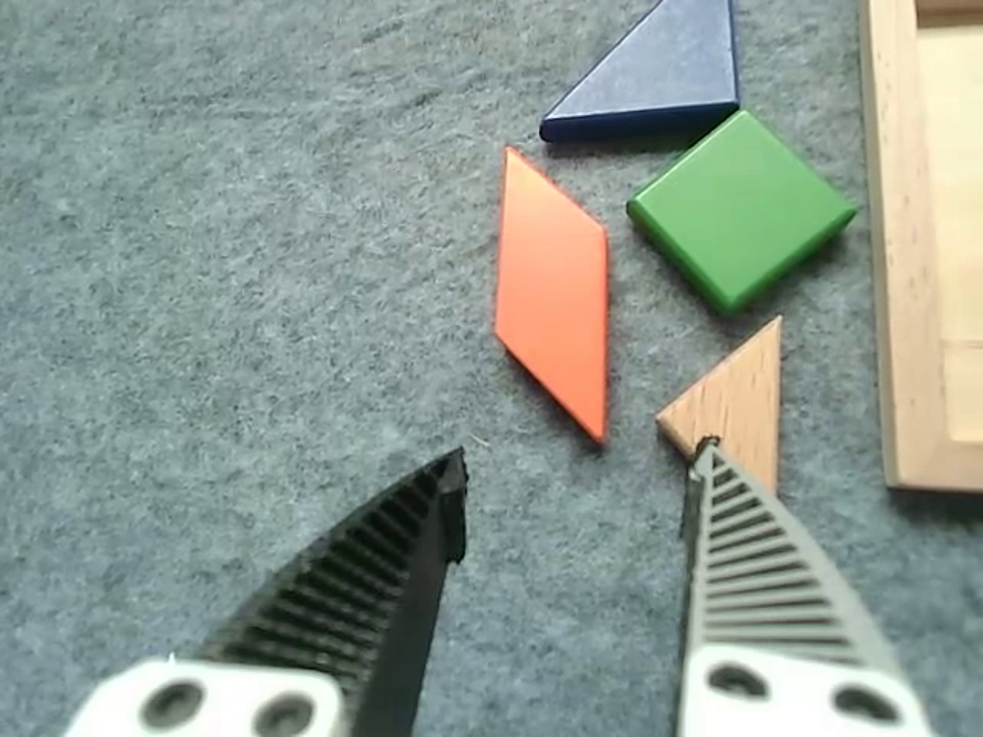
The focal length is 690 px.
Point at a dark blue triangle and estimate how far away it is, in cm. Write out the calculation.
Location: (661, 69)
Edges: (632, 29), (642, 135)
Apparent size = sqrt((642 - 632)^2 + (135 - 29)^2) = 106 px
Physical size ≈ 2.6 cm
Depth = focal length * physical size / apparent size = 690 * 2.6 / 106 = 16.9 cm
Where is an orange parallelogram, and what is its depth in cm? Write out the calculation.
Location: (553, 294)
Edges: (496, 296), (608, 296)
Apparent size = 608 - 496 = 112 px
Physical size ≈ 2.6 cm
Depth = focal length * physical size / apparent size = 690 * 2.6 / 112 = 16.0 cm
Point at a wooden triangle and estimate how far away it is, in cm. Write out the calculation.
Location: (738, 406)
Edges: (672, 400), (779, 403)
Apparent size = sqrt((779 - 672)^2 + (403 - 400)^2) = 107 px
Physical size ≈ 2.2 cm
Depth = focal length * physical size / apparent size = 690 * 2.2 / 107 = 14.2 cm
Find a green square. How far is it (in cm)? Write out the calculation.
Location: (741, 208)
Edges: (676, 265), (800, 160)
Apparent size = sqrt((800 - 676)^2 + (265 - 160)^2) = 162 px
Physical size ≈ 3.5 cm
Depth = focal length * physical size / apparent size = 690 * 3.5 / 162 = 14.9 cm
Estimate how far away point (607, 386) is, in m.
0.161
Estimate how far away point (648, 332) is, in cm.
16.2
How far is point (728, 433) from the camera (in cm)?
14.5
